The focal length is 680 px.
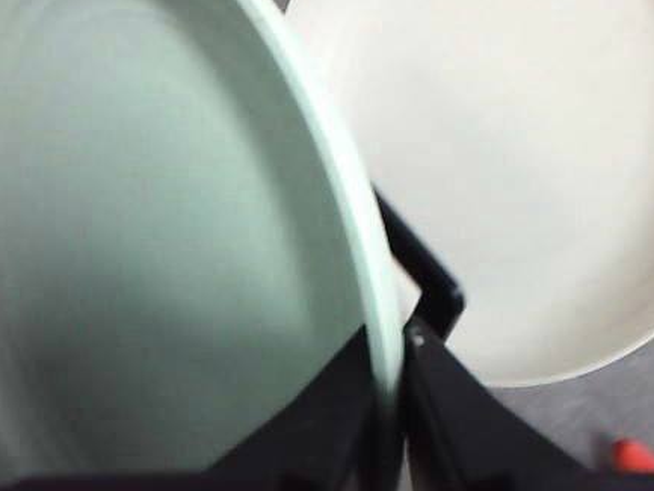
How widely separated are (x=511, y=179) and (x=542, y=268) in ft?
0.117

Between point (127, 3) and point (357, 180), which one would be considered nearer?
point (357, 180)

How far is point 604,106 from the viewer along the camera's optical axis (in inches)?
9.14

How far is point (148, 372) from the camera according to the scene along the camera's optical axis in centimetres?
18.1

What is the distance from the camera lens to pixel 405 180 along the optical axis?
0.913 ft

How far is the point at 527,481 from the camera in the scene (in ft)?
0.186

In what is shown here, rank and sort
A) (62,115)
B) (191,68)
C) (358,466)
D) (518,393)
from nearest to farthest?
(358,466), (191,68), (62,115), (518,393)

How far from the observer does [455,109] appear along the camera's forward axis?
268 mm

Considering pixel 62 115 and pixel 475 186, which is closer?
pixel 62 115

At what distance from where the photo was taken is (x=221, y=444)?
0.564ft

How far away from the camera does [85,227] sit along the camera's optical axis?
0.599ft

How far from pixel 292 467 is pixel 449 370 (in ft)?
0.111

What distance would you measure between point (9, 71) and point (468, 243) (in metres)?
0.163

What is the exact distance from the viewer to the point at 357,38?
0.287 meters

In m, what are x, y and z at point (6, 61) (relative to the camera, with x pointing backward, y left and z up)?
(-0.181, 0.081, 0.047)

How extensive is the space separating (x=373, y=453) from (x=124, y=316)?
0.314 feet

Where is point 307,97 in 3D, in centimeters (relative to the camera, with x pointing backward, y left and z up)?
(-10.5, 0.3, 2.3)

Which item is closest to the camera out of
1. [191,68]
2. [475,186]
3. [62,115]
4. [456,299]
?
[191,68]

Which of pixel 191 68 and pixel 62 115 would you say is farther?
pixel 62 115

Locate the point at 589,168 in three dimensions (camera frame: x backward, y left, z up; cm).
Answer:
(-23.6, -9.3, 2.7)

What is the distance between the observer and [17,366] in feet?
0.696

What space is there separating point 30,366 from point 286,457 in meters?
0.148

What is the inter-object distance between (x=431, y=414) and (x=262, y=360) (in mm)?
71
